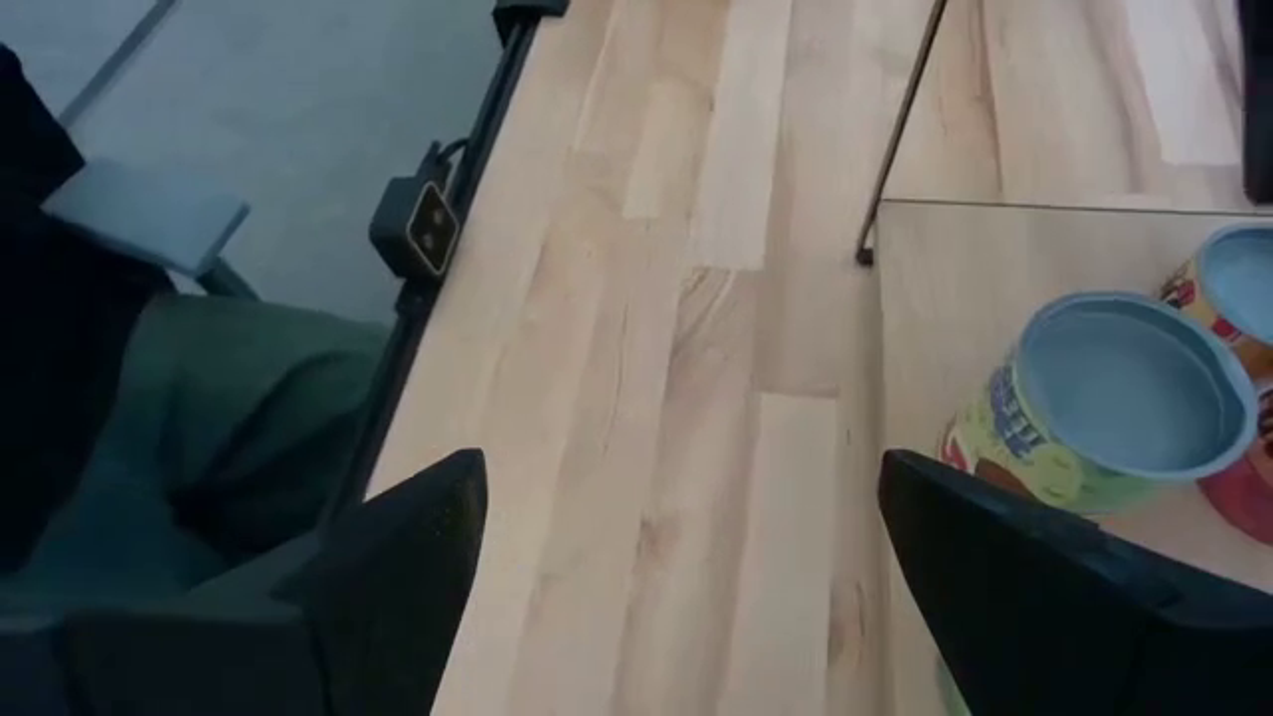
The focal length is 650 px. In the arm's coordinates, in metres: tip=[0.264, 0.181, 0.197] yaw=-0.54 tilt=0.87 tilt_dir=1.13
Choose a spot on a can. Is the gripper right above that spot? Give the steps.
Can: pixel (1106, 416)
Going straight down, the gripper lands at: (710, 626)
Offset right in the image ~ 0.125 m
Offset up in the image ~ 0.043 m
Image right, in the arm's axes = (cos(yaw), sin(yaw)) = (cos(-0.54), sin(-0.54)) = (0.858, -0.514)
Image up, in the arm's axes = (-sin(yaw), cos(yaw)) = (0.514, 0.858)
Move = offset right * image right + offset up * image up = 0.125 * (0.858, -0.514) + 0.043 * (0.514, 0.858) = (0.129, -0.027) m
New position = tip + move = (0.264, 0.181) + (0.129, -0.027) = (0.393, 0.154) m
Distance to move = sqrt(0.129**2 + (-0.027)**2) = 0.132 m
Lined up (within 0.02 m)? 0.132 >= 0.02, so no
